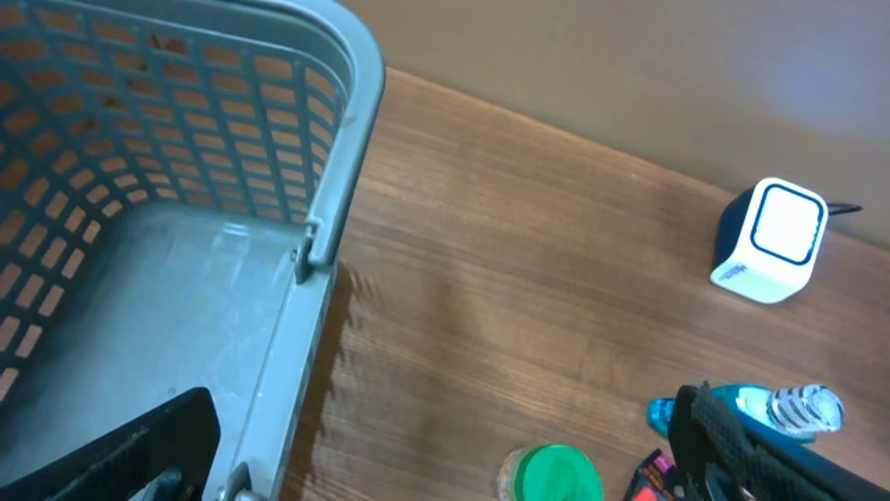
camera range to the grey basket located at [189, 105] ... 13 inches
the grey basket located at [189, 105] side relative to gripper (left/right) ... Left
